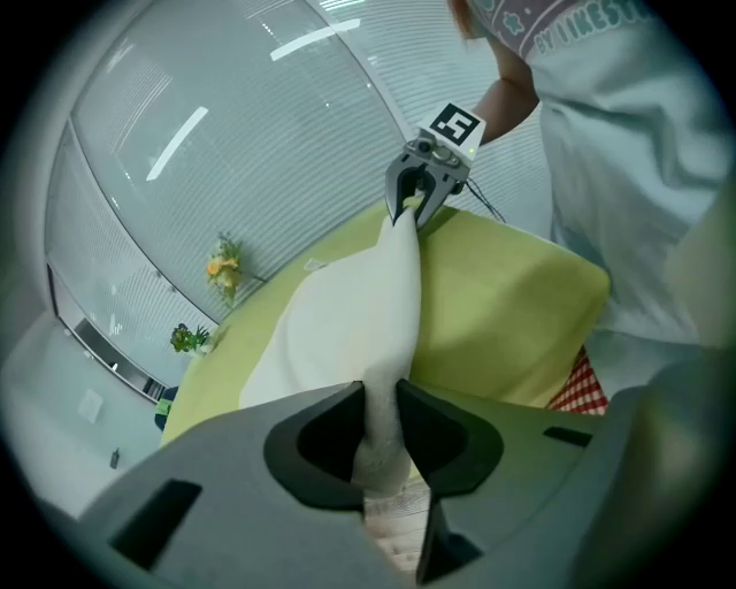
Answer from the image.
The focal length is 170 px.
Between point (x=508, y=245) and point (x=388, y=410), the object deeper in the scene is point (x=508, y=245).
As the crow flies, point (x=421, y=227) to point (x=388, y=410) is 23 centimetres.
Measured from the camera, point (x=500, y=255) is 17 centimetres away.
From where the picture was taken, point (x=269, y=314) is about 37 centimetres away.
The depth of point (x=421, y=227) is 24 centimetres.
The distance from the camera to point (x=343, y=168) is 48 centimetres.
